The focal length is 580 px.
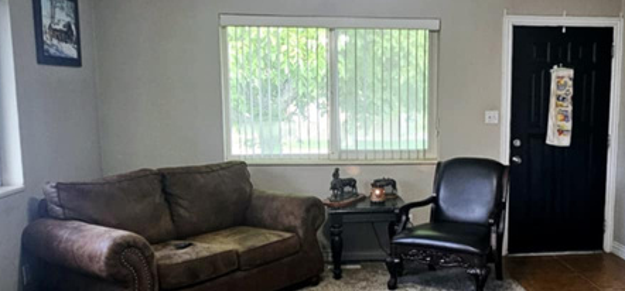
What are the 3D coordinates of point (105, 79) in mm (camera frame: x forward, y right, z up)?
(4713, -1500, 481)

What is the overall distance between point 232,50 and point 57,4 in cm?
119

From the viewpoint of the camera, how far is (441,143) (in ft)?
15.4

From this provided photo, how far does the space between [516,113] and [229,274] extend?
2.67 m

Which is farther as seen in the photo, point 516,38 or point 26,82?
point 516,38

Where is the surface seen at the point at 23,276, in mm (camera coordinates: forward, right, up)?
(3573, -1595, -755)

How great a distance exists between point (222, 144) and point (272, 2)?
1.17 meters

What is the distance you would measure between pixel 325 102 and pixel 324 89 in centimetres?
10

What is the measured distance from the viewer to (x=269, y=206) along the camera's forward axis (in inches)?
166

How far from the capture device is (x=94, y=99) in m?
4.64

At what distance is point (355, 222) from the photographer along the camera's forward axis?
4462mm

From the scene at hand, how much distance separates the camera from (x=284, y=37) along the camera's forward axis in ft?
15.3

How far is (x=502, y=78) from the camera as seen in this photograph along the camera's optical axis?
4.61m

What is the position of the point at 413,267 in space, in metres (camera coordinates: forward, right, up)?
(4.40, 0.81, -0.96)

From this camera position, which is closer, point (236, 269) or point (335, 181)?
point (236, 269)

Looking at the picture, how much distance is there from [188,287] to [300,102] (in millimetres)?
1863

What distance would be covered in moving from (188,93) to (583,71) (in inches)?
126

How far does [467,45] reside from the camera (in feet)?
15.1

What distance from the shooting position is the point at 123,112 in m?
4.73

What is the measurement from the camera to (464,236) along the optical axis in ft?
12.3

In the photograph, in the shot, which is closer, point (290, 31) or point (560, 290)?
point (560, 290)
